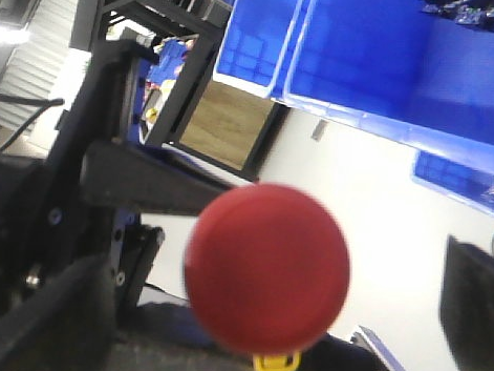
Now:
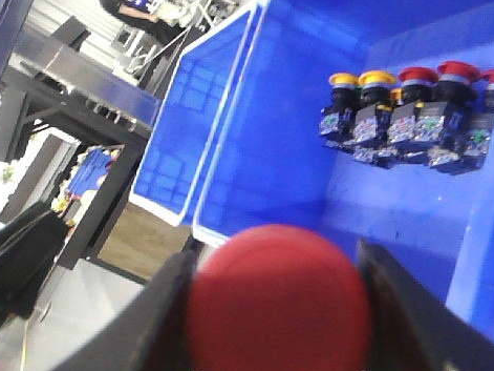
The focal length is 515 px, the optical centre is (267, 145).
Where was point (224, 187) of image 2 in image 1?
[315, 56]
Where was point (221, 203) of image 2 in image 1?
[312, 72]
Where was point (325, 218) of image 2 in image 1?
[419, 89]
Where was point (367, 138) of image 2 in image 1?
out of view
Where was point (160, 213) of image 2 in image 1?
[247, 87]
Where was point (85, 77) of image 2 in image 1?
out of view
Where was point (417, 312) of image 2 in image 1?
on the gripper
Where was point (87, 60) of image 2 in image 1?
out of view
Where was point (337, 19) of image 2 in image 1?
out of view
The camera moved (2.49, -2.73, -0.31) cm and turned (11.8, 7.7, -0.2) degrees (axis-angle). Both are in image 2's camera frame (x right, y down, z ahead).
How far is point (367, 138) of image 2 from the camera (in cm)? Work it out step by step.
Same point in image 1: out of view, so can't triangulate
Depth by eye ≈ 53.5 cm
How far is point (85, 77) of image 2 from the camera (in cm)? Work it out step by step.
Same point in image 1: out of view, so can't triangulate
Depth by eye ≈ 103.8 cm
